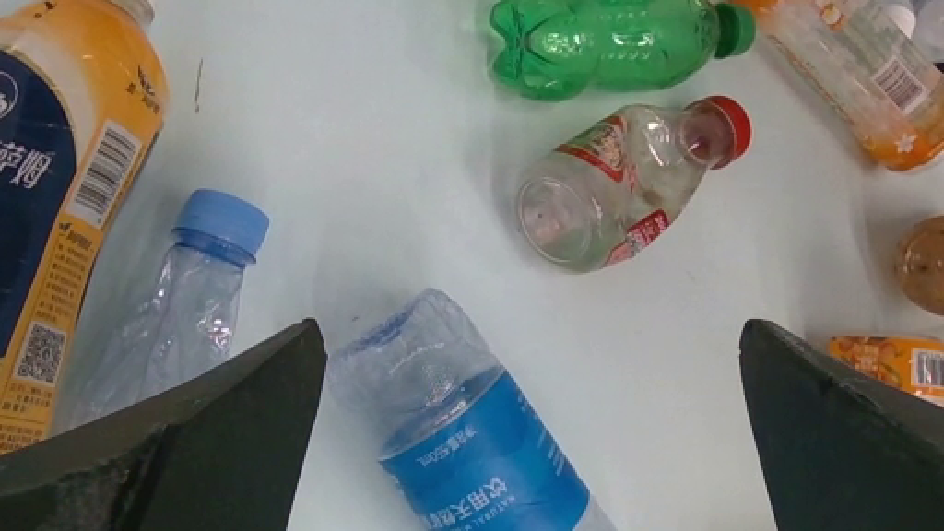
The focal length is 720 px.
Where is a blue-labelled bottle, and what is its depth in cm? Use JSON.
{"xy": [487, 482], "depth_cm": 26.9}
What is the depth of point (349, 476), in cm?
30.6
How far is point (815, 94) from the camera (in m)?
0.49
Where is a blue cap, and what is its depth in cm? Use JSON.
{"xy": [218, 214], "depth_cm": 27.7}
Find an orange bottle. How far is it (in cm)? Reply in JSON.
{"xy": [819, 17], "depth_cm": 43.3}
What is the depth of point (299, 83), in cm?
33.6
